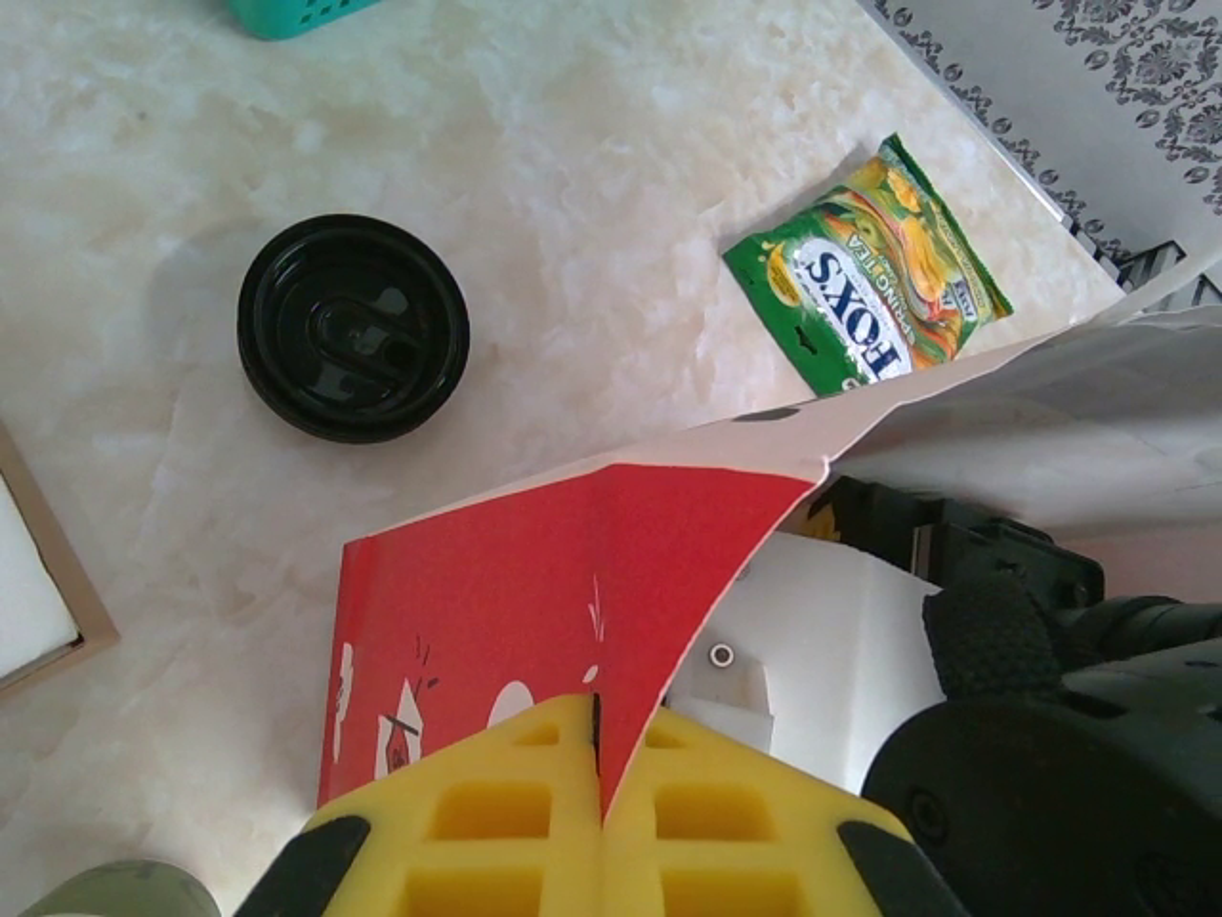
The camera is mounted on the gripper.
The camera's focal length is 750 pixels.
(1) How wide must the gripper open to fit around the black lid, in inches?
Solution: 3.5 inches.
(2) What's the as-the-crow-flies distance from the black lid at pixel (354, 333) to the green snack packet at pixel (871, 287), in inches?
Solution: 11.0 inches.
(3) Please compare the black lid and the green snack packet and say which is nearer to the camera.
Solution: The black lid.
